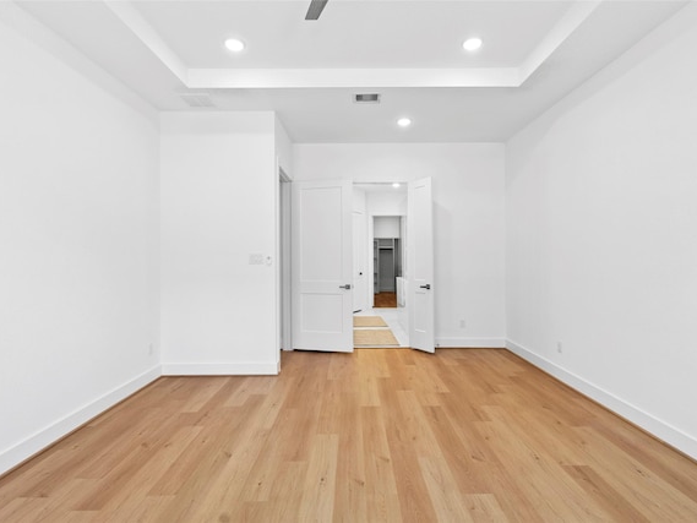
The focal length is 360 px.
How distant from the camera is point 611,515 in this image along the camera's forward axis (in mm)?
1682

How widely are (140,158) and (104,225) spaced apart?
86cm

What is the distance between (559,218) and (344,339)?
2859 mm

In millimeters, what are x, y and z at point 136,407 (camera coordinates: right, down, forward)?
(-1778, 1227, 3059)

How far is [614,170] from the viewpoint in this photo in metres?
2.84

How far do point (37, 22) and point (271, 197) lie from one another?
2.10 metres

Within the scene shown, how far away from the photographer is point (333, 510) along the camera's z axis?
1753 millimetres

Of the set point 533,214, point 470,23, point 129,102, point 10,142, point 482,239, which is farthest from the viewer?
point 482,239

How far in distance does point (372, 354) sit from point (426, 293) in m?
1.08

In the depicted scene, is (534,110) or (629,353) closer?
(629,353)

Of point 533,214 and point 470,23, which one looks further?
point 533,214

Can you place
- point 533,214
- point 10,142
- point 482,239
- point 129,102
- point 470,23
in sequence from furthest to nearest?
1. point 482,239
2. point 533,214
3. point 129,102
4. point 470,23
5. point 10,142

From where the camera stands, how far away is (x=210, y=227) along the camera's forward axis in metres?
3.87

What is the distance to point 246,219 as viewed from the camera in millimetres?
3867

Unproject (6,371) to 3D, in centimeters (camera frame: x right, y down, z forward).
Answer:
(-202, 65, 217)

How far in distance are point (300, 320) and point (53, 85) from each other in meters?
3.39

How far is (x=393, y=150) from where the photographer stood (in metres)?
5.06

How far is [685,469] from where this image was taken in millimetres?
2044

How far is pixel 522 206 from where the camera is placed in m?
4.43

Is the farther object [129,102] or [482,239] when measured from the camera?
[482,239]

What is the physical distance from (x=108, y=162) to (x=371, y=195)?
667 centimetres

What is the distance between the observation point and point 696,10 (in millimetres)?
2126

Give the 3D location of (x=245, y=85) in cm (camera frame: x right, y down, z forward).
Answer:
(-94, -163, 333)
